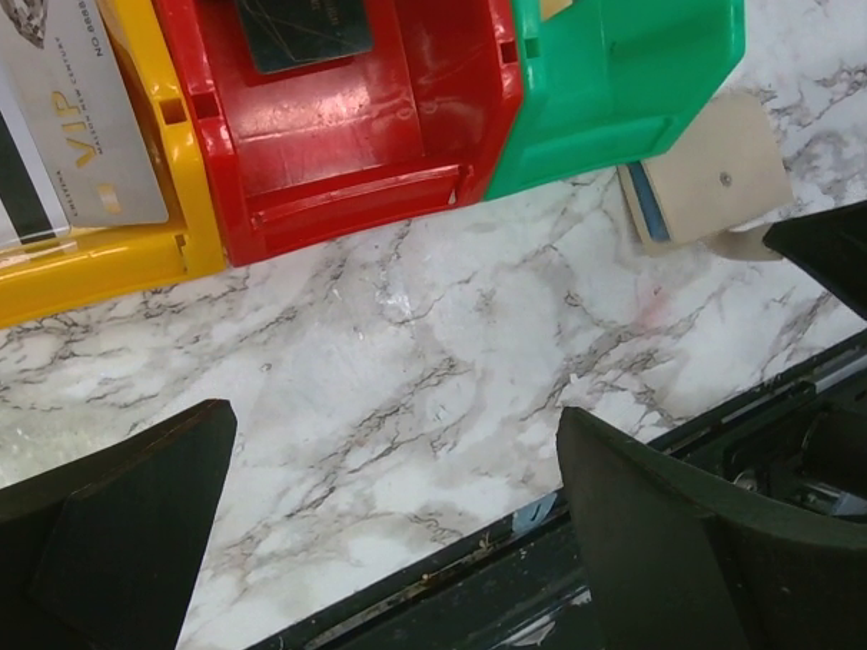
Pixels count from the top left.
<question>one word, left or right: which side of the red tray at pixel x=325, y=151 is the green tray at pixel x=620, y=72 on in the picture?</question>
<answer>right</answer>
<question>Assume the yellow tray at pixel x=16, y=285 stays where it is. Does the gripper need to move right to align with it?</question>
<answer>no</answer>
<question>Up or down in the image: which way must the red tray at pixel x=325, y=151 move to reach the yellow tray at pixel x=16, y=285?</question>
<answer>down</answer>
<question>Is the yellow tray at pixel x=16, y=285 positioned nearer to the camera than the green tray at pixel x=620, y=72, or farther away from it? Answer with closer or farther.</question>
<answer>closer</answer>
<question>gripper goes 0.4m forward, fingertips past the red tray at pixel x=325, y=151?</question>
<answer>yes</answer>
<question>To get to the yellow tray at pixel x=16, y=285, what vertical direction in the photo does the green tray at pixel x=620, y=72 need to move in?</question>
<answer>down</answer>
